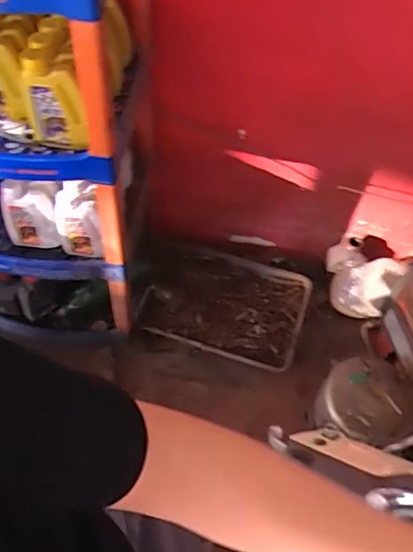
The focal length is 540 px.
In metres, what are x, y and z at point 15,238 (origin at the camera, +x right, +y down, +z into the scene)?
(-0.512, -0.101, 1.446)

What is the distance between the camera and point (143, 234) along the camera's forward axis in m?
1.933

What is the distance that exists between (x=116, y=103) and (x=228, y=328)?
75.4 centimetres

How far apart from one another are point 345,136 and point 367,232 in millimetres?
322

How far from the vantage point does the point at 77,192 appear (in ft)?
4.432

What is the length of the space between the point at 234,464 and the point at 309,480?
0.060 m

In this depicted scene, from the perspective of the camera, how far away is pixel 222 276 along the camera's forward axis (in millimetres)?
1839

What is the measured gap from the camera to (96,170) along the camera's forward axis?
1122mm

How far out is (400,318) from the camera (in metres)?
1.381

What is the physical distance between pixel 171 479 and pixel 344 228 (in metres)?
1.416

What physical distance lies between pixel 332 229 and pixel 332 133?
327 mm

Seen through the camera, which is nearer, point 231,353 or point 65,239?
point 65,239

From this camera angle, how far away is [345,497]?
426 mm

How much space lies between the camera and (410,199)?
5.017 ft

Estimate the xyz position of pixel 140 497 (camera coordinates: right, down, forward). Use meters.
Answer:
(-0.052, 0.176, 0.436)

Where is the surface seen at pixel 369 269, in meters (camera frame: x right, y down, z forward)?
(0.490, -0.020, 1.613)

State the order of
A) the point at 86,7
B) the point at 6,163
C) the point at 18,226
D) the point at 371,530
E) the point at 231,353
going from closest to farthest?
the point at 371,530
the point at 86,7
the point at 6,163
the point at 18,226
the point at 231,353

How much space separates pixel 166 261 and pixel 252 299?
1.150ft

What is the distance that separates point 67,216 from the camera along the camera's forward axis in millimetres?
1349

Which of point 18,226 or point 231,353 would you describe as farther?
point 231,353

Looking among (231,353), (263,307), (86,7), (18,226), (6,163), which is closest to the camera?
(86,7)

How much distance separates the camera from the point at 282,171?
164.4 cm

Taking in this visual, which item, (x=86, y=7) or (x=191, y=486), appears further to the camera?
(x=86, y=7)
